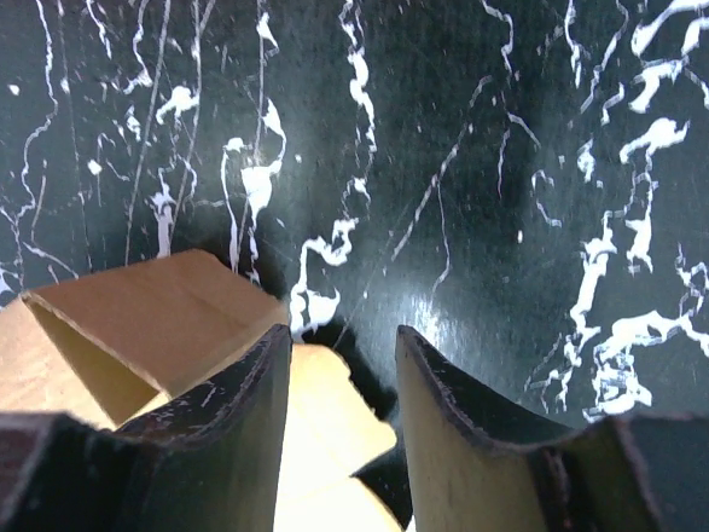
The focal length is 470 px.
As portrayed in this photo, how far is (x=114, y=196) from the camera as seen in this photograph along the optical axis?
0.222 m

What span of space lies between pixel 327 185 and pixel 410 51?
0.061m

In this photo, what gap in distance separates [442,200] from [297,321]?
0.087m

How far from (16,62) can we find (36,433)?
0.796ft

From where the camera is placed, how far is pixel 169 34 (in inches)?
7.70

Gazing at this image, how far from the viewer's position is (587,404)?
0.211 meters

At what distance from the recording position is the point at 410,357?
115 mm

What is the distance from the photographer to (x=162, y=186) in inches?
8.50

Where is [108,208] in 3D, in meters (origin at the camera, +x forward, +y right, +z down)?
(0.224, -0.118, -0.027)

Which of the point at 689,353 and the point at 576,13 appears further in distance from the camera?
the point at 689,353

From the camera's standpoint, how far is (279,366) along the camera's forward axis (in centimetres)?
12.3

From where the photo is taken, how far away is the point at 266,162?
204 mm

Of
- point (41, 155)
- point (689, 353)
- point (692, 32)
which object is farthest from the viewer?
point (41, 155)

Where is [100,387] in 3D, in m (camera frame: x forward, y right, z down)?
(0.144, -0.079, 0.038)

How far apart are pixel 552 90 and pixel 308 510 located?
23.8cm

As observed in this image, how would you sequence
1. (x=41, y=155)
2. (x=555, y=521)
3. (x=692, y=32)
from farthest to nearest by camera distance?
(x=41, y=155)
(x=692, y=32)
(x=555, y=521)

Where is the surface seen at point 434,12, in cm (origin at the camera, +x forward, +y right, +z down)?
(17.7, 2.9, -9.4)

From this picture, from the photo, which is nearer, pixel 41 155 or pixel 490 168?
pixel 490 168

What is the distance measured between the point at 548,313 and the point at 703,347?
6.4 cm

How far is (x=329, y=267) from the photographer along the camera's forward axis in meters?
0.213

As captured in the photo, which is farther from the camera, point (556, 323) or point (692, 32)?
point (556, 323)

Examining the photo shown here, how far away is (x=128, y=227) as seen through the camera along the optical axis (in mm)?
225

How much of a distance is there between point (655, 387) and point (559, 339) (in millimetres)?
46
